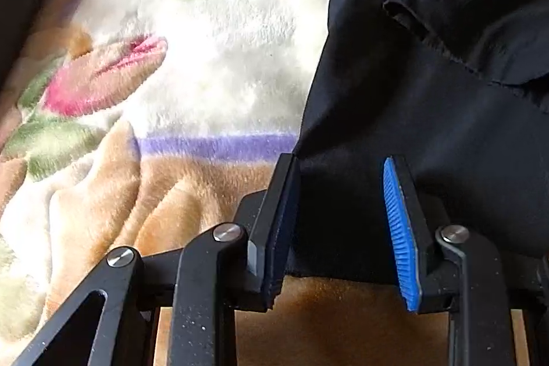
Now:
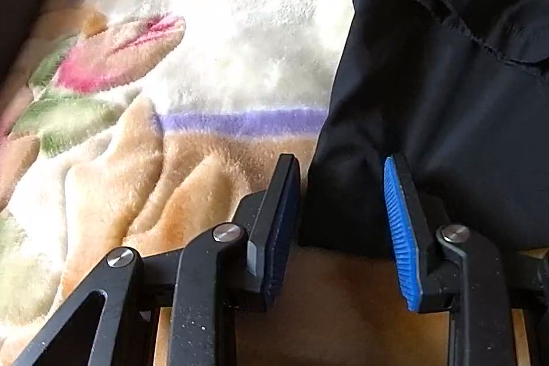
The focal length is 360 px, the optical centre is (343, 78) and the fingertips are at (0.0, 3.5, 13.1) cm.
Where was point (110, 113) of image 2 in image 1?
[92, 138]
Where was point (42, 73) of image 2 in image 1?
[30, 95]
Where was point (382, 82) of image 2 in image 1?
[358, 105]
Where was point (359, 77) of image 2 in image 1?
[332, 100]
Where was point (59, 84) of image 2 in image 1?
[45, 107]
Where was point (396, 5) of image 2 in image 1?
[376, 24]
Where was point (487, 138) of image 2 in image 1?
[466, 160]
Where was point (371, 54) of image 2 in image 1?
[347, 77]
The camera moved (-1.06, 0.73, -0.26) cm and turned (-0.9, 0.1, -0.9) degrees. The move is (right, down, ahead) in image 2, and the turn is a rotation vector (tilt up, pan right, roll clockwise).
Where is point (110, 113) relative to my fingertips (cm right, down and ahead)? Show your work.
In image 1: (92, 138)
Lens distortion: too large to triangulate
Depth by eye ~ 13.6 cm
Right of the camera ~ -10.4 cm
Down from the camera ~ 1.6 cm
From the fingertips = (right, down, depth) - fingertips = (-10.4, 1.6, 13.6) - (0.0, 3.5, 13.1) = (-10.4, -1.9, 0.5) cm
Between the fingers? no
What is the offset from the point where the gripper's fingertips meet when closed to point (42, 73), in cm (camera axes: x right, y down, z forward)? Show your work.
In image 1: (30, 95)
Lens distortion: too large to triangulate
Depth by eye ~ 15.8 cm
Right of the camera ~ -17.9 cm
Down from the camera ~ -0.3 cm
From the fingertips = (right, down, depth) - fingertips = (-17.9, -0.3, 15.8) - (0.0, 3.5, 13.1) = (-17.9, -3.8, 2.7) cm
Between the fingers? no
